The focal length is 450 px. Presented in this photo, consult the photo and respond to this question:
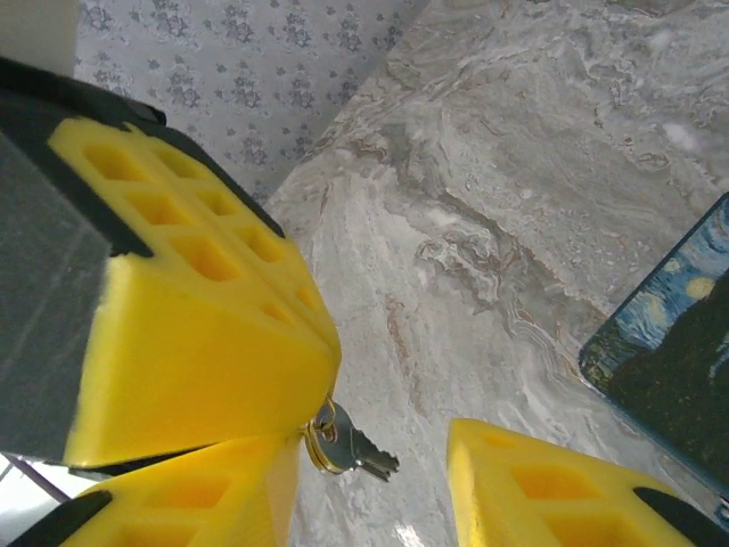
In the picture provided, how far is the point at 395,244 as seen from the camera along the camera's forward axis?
450 millimetres

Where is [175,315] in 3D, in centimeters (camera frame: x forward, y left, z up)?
(6.3, 2.7, -0.6)

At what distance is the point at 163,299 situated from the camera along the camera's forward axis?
61 mm

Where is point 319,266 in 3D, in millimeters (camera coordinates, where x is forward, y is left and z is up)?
(508, 53, 9)

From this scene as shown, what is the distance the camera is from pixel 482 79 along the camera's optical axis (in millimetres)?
492

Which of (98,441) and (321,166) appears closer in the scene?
(98,441)

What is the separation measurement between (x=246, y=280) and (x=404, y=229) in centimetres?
38.5

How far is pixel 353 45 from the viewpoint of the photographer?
27.38 inches

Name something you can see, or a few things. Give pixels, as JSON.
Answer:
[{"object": "key", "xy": [347, 447]}]

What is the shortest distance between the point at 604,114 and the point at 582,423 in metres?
0.257

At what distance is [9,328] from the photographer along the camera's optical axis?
6.4 centimetres

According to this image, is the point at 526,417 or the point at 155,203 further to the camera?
the point at 526,417

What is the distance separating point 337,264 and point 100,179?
1.379 ft

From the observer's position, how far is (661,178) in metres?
0.320

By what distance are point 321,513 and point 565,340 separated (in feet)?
0.762

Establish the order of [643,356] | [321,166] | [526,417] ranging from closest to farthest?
[643,356] → [526,417] → [321,166]

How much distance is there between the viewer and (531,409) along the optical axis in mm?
299

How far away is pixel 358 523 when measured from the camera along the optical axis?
0.333 metres
